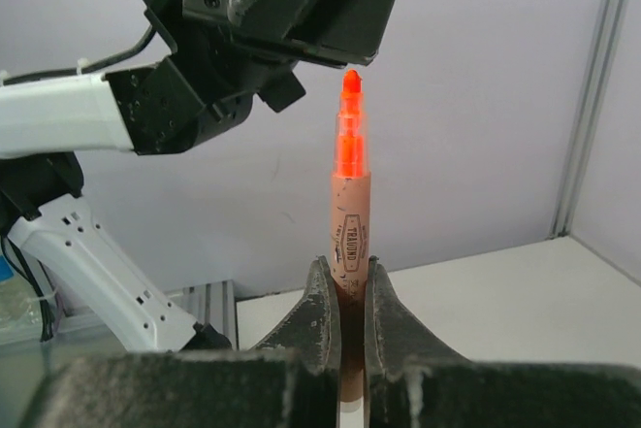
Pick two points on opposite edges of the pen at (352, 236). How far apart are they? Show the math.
Physical span ≈ 1.0 cm
Edge pixels: (331, 236), (369, 236)
Apparent span = 369 - 331 = 38 px
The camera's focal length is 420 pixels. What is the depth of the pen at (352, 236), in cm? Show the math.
Depth = focal length × physical span / apparent span = 420 × 1.0 / 38 = 11.1 cm
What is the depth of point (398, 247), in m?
0.866
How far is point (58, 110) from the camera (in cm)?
30.0
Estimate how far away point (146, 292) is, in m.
0.437
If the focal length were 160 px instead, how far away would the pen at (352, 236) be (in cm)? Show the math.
Depth = focal length × physical span / apparent span = 160 × 1.0 / 38 = 4.2 cm
